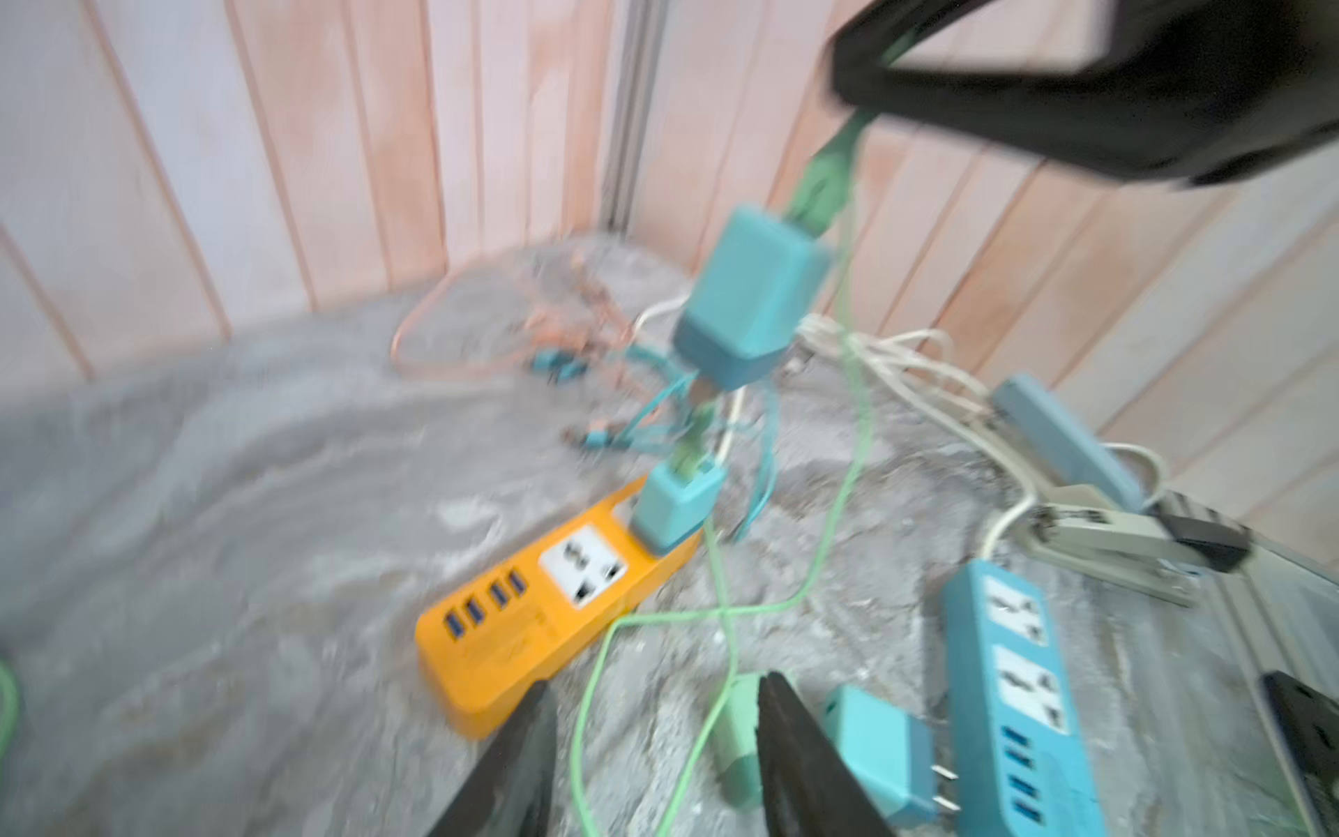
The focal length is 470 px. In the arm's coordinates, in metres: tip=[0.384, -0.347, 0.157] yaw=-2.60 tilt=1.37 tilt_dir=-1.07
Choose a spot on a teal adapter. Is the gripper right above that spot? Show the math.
Teal adapter: pixel (753, 297)
Spot straight below the gripper: below the picture
Gap right in the picture ≈ 0.021 m
Gap up in the picture ≈ 0.089 m
Picture right, in the arm's axes = (cos(yaw), sin(yaw)) = (cos(-2.60), sin(-2.60)) = (-0.857, -0.516)
Picture up, in the arm's axes = (-sin(yaw), cos(yaw)) = (0.516, -0.857)
Move = gap right × picture right + gap up × picture up = 0.021 × (-0.857, -0.516) + 0.089 × (0.516, -0.857) = (0.028, -0.087) m
Goal = tip + move = (0.384, -0.347) + (0.028, -0.087) = (0.412, -0.434) m
Distance to move = √(0.028² + (-0.087)²) = 0.091 m
Lined up (within 0.02 m)? 0.091 ≥ 0.02, so no
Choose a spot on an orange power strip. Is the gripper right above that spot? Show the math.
Orange power strip: pixel (521, 630)
Spot straight below the gripper: below the picture
Gap right in the picture ≈ -0.041 m
Gap up in the picture ≈ 0.066 m
Picture right, in the arm's axes = (cos(yaw), sin(yaw)) = (cos(-2.60), sin(-2.60)) = (-0.857, -0.516)
Picture up, in the arm's axes = (-sin(yaw), cos(yaw)) = (0.516, -0.857)
Move = gap right × picture right + gap up × picture up = -0.041 × (-0.857, -0.516) + 0.066 × (0.516, -0.857) = (0.069, -0.035) m
Goal = tip + move = (0.384, -0.347) + (0.069, -0.035) = (0.453, -0.382) m
Distance to move = √(0.069² + (-0.035)²) = 0.077 m
Lined up (within 0.02 m)? 0.077 ≥ 0.02, so no
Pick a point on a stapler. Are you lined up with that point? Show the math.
Stapler: pixel (1130, 539)
Spot straight below the gripper: below the picture
Gap right in the picture ≈ 0.376 m
Gap up in the picture ≈ 0.179 m
Picture right, in the arm's axes = (cos(yaw), sin(yaw)) = (cos(-2.60), sin(-2.60)) = (-0.857, -0.516)
Picture up, in the arm's axes = (-sin(yaw), cos(yaw)) = (0.516, -0.857)
Move = gap right × picture right + gap up × picture up = 0.376 × (-0.857, -0.516) + 0.179 × (0.516, -0.857) = (-0.230, -0.347) m
Goal = tip + move = (0.384, -0.347) + (-0.230, -0.347) = (0.154, -0.694) m
Distance to move = √((-0.230)² + (-0.347)²) = 0.416 m
Lined up (within 0.02 m)? 0.416 ≥ 0.02, so no
